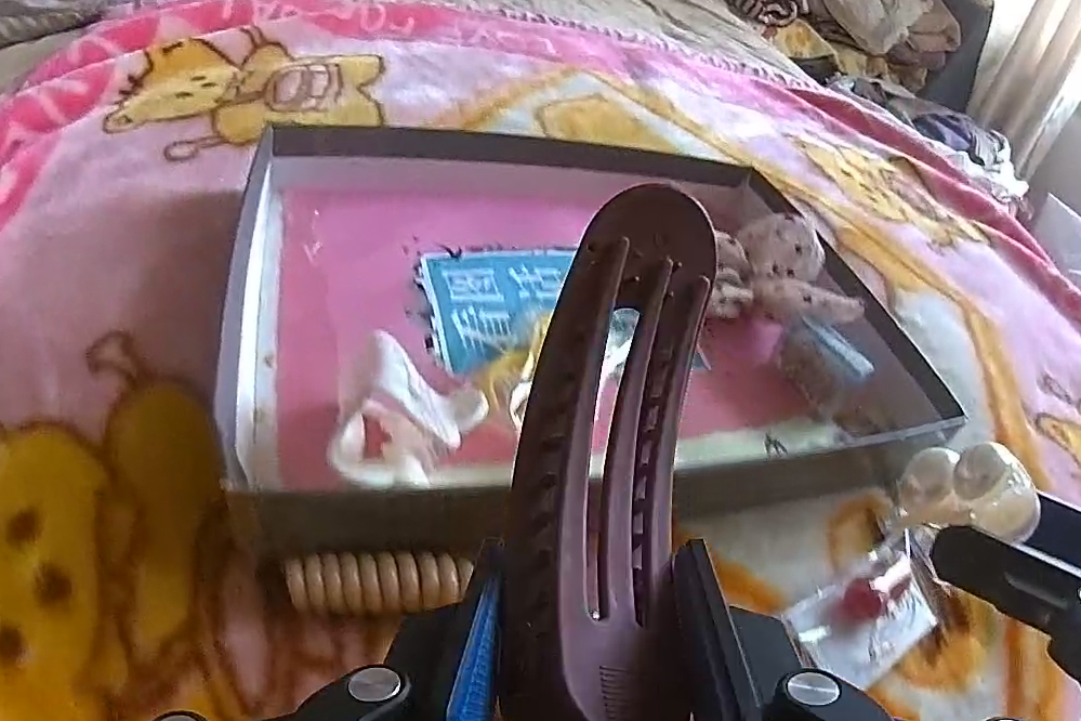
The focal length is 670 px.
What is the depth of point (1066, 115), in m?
1.361
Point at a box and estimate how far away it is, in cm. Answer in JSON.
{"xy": [341, 222], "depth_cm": 30.7}
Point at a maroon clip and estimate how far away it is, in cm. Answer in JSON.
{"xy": [593, 677], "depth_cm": 9.8}
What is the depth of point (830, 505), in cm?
26.8
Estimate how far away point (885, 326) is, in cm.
32.3
